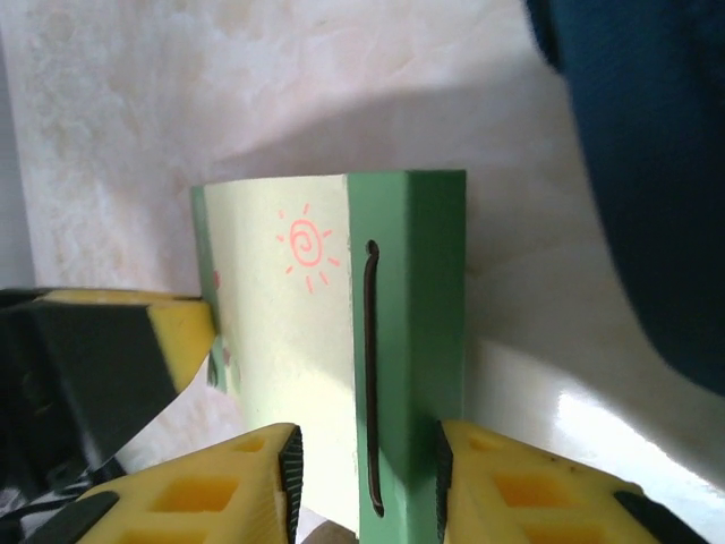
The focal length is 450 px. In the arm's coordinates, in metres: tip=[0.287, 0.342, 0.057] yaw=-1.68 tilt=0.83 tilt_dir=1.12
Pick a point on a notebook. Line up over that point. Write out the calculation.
Notebook: pixel (408, 295)
Spot straight below the gripper: (379, 437)
Offset right in the picture: about 0.006 m
Offset up in the picture: about 0.033 m
Picture right, in the arm's axes = (cos(yaw), sin(yaw)) = (cos(-1.68), sin(-1.68)) = (-0.109, -0.994)
Picture up, in the arm's axes = (-sin(yaw), cos(yaw)) = (0.994, -0.109)
Move = offset right * picture right + offset up * picture up = 0.006 * (-0.109, -0.994) + 0.033 * (0.994, -0.109) = (0.032, -0.010) m
Goal = tip + move = (0.287, 0.342) + (0.032, -0.010) = (0.319, 0.332) m
Length of the move = sqrt(0.032^2 + (-0.010)^2) = 0.034 m
Lined up before moving (within 0.02 m)? 0.034 >= 0.02, so no
